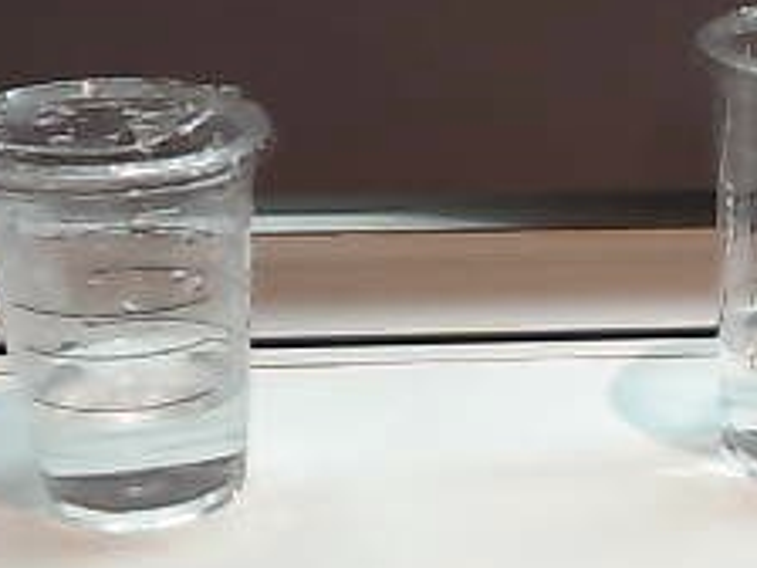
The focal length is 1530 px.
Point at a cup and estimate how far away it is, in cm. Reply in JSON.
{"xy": [109, 184], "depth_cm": 42.7}
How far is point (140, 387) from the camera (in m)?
0.462
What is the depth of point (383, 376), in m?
0.590
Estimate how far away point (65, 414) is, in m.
0.466
